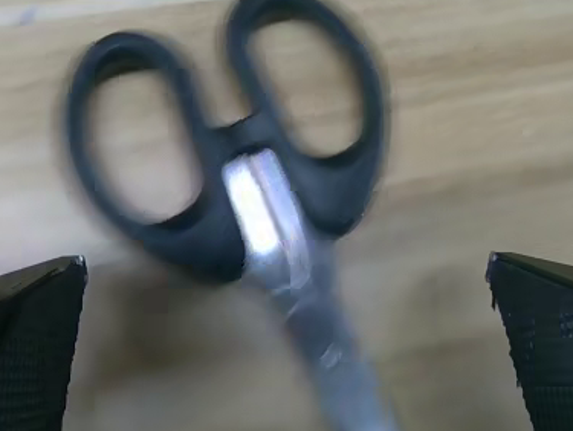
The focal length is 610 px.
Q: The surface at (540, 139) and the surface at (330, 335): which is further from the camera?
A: The surface at (540, 139).
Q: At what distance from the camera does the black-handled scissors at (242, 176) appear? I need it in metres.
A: ~0.117 metres.
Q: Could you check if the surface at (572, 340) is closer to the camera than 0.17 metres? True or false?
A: True.
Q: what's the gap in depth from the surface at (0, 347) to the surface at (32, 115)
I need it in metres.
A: ~0.050 metres.
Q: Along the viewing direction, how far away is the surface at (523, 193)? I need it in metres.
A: ~0.132 metres.
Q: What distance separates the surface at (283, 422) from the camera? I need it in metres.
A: ~0.113 metres.
